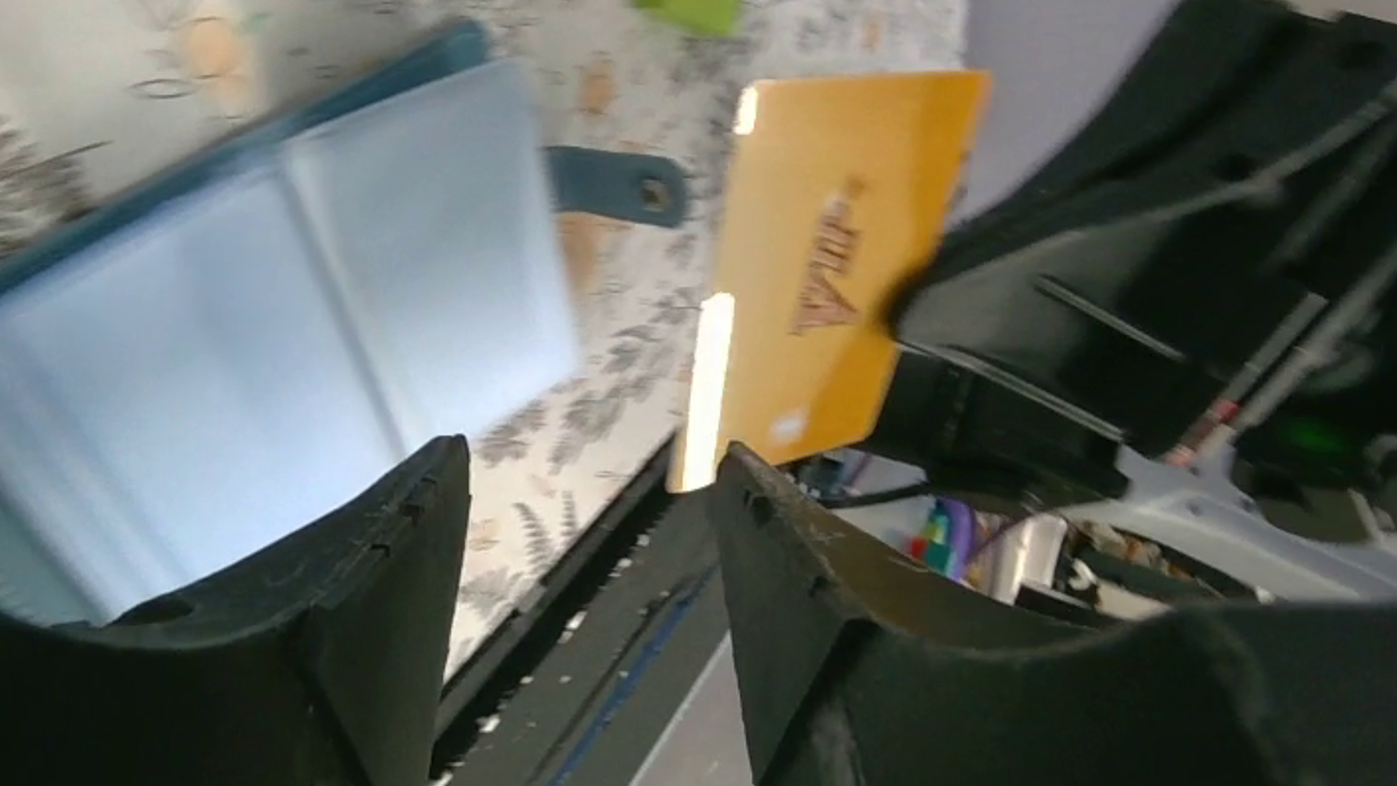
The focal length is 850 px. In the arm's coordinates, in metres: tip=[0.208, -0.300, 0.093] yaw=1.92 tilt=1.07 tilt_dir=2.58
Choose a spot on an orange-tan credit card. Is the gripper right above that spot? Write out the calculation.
Orange-tan credit card: at (836, 262)
Going straight down, the gripper lands at: (326, 377)
Gap right in the image ≈ 0.041 m
Gap up in the image ≈ 0.031 m
Image right, in the arm's axes = (cos(yaw), sin(yaw)) = (cos(1.92), sin(1.92)) = (-0.342, 0.940)
Image up, in the arm's axes = (-sin(yaw), cos(yaw)) = (-0.940, -0.342)
Move = gap right · image right + gap up · image up = 0.041 · (-0.342, 0.940) + 0.031 · (-0.940, -0.342) = (-0.043, 0.028) m
Target = tip + move = (0.208, -0.300) + (-0.043, 0.028) = (0.165, -0.272) m
Distance to move = √((-0.043)² + 0.028²) = 0.051 m
Lined up (within 0.02 m)? 0.051 ≥ 0.02, so no
